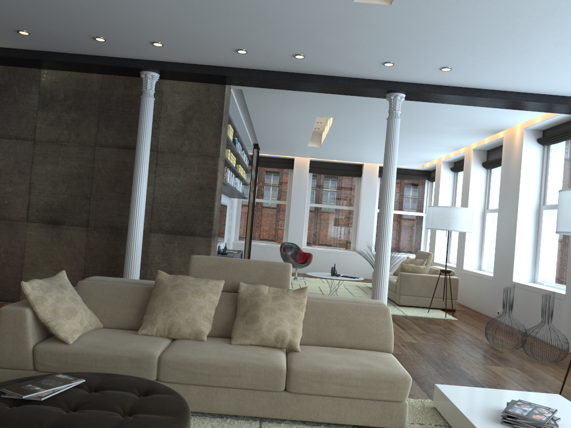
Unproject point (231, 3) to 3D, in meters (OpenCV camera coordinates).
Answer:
(-0.44, -1.72, 4.03)

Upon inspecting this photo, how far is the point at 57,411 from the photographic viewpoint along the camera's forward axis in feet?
6.96

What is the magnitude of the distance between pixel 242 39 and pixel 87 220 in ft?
9.80

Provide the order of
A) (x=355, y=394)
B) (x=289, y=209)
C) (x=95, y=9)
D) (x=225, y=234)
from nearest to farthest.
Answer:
1. (x=355, y=394)
2. (x=95, y=9)
3. (x=225, y=234)
4. (x=289, y=209)

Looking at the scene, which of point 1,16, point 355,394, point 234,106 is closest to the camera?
point 355,394

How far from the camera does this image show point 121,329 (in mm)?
3543

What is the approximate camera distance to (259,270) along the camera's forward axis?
12.3 ft

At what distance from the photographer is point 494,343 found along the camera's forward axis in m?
6.07

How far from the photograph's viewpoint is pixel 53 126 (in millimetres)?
6115

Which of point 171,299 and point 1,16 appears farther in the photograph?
point 1,16

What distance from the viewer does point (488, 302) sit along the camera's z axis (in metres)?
8.26

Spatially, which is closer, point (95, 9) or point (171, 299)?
point (171, 299)

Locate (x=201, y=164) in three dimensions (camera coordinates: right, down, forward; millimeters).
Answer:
(-1045, -617, 6115)

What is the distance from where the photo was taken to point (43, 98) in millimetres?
6121

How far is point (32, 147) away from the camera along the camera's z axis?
6110 mm

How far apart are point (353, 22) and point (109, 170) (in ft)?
11.6

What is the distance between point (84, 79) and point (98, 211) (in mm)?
1650

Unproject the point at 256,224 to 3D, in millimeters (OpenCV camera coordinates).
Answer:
(-768, 276, 13217)

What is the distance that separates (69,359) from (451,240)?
9692 millimetres

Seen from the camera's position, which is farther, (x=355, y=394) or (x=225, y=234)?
(x=225, y=234)

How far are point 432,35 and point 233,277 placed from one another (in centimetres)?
271

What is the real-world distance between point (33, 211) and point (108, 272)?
1193 mm

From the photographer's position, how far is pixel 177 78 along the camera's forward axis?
19.8ft
